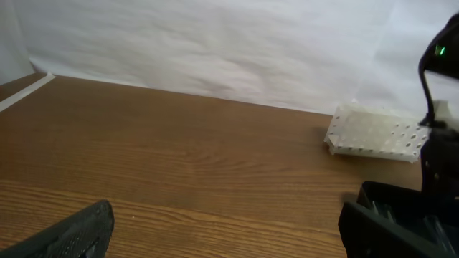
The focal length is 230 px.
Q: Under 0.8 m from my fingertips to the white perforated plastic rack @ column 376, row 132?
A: Yes
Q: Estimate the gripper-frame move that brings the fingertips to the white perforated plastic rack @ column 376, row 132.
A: Right: 0.280 m, down: 0.125 m, forward: 0.328 m
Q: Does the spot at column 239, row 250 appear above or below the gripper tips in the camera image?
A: Below
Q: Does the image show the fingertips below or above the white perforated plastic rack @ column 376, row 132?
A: Below
